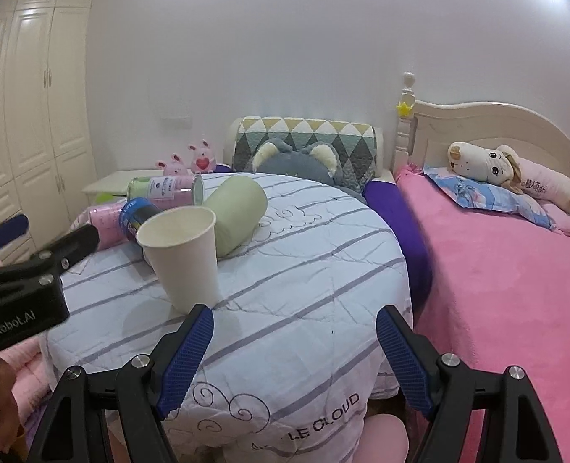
* **cup (x, y):** (185,259)
